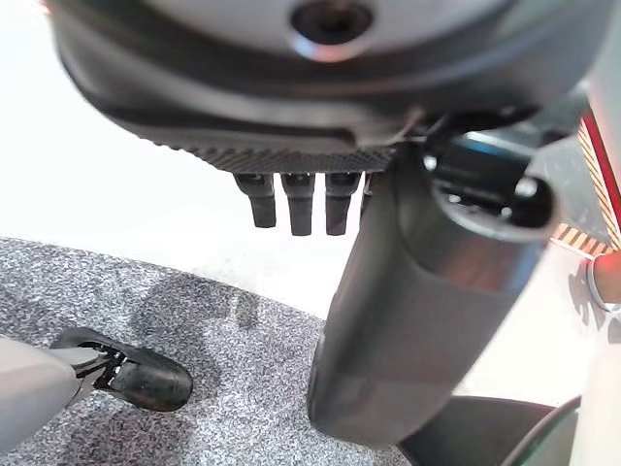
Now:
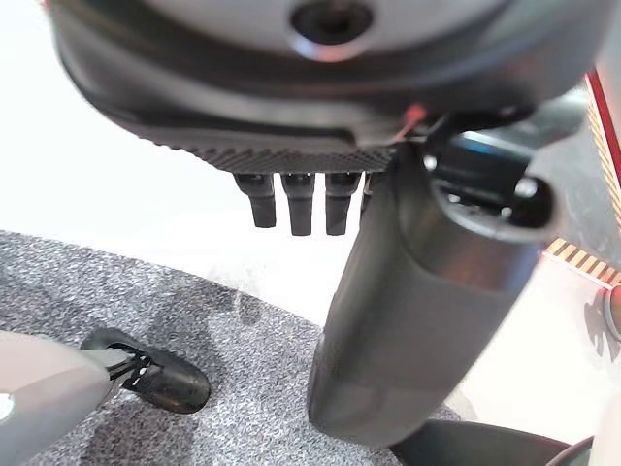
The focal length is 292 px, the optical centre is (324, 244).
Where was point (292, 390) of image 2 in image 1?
[280, 379]
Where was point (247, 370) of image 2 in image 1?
[232, 362]
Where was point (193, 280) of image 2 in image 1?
[167, 272]
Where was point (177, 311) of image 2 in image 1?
[152, 306]
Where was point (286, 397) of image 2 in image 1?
[274, 387]
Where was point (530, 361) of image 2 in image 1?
[518, 334]
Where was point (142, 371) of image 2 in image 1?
[117, 369]
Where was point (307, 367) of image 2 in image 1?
[294, 355]
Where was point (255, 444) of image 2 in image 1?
[244, 436]
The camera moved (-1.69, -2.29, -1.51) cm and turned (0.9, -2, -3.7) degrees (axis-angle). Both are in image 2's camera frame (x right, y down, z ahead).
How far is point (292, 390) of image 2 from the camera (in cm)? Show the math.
Match in image 1: (280, 379)
Lens distortion: small
With the camera's turn undone = (280, 379) rotated by (-0.9, 2, 3.7) degrees = (281, 381)
Shift in x = 281 - 292 = -11 px
Pixels from centre = 281 - 324 = -43 px
Depth = (focal length · move right - pixels from centre · move ahead) / shift = (292 · (-1.69) - (-43) · (-1.51)) / (-11) = (-493.48 - 64.93) / (-11) = -558.41 / (-11) = 50.8 cm
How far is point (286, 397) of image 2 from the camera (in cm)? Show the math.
Match in image 1: (274, 387)
Lens distortion: small
With the camera's turn undone = (274, 387) rotated by (-0.9, 2, 3.7) degrees = (275, 389)
Shift in x = 275 - 286 = -11 px
Pixels from centre = 275 - 324 = -49 px
Depth = (focal length · move right - pixels from centre · move ahead) / shift = (292 · (-1.69) - (-49) · (-1.51)) / (-11) = (-493.48 - 73.99) / (-11) = -567.47 / (-11) = 51.6 cm
